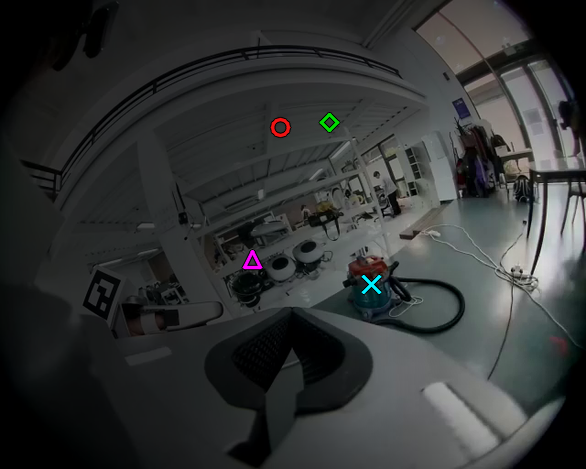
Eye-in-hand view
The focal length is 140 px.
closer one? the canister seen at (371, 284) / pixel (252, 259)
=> The canister seen at (371, 284)
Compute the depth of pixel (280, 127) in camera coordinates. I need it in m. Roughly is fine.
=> 2.3 m
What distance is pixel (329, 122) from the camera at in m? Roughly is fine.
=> 2.6 m
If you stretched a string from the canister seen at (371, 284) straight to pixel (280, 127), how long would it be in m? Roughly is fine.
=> 2.9 m
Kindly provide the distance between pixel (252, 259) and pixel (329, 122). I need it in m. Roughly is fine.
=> 3.4 m
